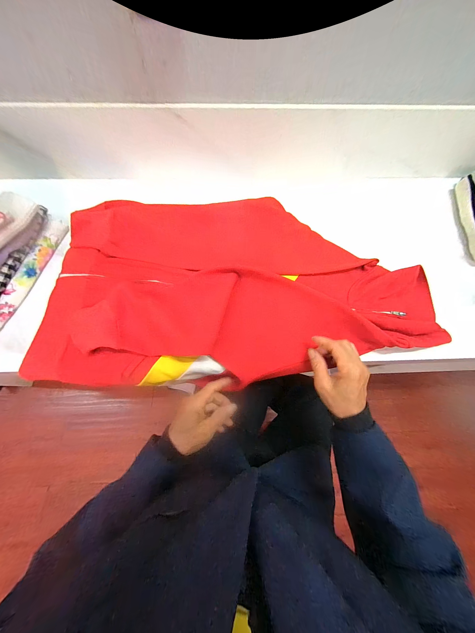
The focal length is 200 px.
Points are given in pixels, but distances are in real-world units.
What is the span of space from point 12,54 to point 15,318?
0.454 metres

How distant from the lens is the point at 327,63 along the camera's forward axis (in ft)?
1.652

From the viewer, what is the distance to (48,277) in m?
0.419

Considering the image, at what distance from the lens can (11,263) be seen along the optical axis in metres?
0.376

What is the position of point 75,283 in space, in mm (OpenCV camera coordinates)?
(-316, -65, 391)

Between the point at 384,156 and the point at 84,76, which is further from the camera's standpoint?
the point at 384,156

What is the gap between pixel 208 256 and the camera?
0.478 metres

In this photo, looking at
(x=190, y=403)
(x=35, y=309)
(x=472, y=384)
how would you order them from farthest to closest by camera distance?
(x=472, y=384) → (x=35, y=309) → (x=190, y=403)

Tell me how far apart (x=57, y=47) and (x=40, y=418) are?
4.099ft

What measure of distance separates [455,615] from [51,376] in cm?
57.8

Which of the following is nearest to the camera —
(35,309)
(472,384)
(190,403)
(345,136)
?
(190,403)

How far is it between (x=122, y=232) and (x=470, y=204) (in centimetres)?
78.3

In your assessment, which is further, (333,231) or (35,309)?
(333,231)

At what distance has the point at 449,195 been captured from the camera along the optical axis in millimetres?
513

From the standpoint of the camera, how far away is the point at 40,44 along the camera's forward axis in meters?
0.323

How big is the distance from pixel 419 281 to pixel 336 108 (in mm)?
443

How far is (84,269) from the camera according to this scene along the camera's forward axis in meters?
0.396

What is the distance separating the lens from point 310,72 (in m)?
0.516

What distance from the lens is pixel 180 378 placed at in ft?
1.172

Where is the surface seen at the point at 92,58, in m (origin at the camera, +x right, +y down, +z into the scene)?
(-0.249, -0.444, 0.344)

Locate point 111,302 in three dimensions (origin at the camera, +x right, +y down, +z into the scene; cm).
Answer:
(-22.5, -2.6, 35.7)

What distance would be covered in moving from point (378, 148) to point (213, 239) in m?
0.472

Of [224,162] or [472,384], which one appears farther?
[472,384]
